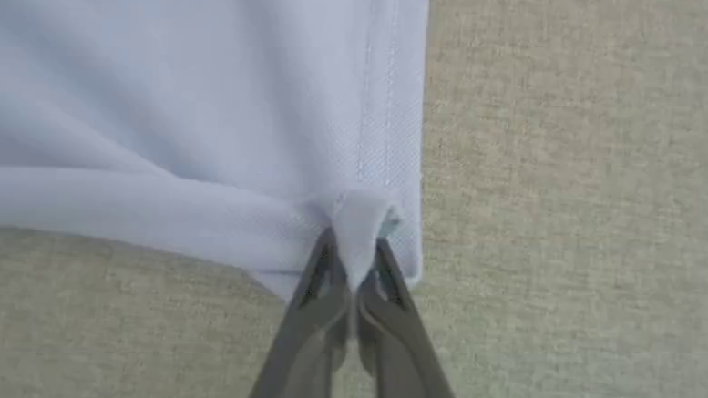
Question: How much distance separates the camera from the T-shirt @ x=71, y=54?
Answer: 11.8 cm

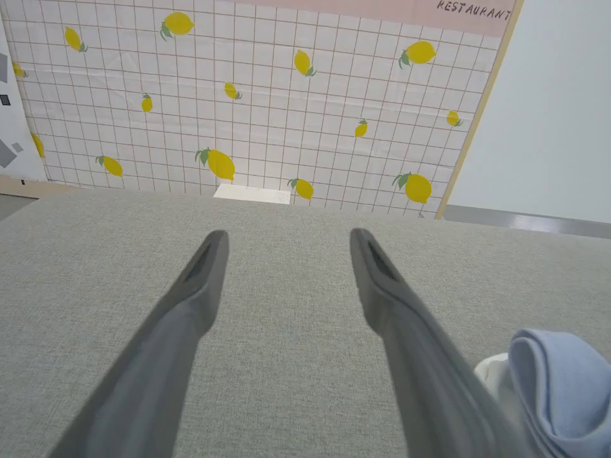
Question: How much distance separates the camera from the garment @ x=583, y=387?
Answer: 17.9 cm

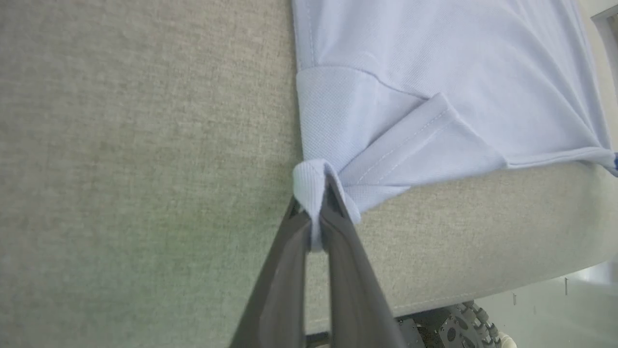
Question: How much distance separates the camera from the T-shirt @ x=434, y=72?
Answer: 15.6 cm

